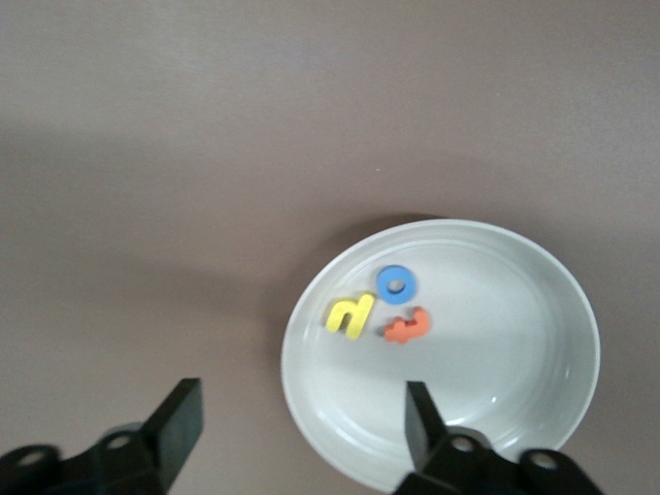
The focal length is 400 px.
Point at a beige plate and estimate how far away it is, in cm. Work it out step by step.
Pixel: (537, 298)
Edge pixels: (283, 386), (592, 309)
Size in the image = √((592 − 283)² + (386 − 309)²) = 318 px
True size ≈ 19.8 cm
Distance from the camera = focal length × true size ÷ size in the image = 400 × 19.8 ÷ 318 = 24.9 cm
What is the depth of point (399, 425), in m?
0.29
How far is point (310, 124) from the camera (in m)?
0.24
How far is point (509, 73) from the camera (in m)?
0.23
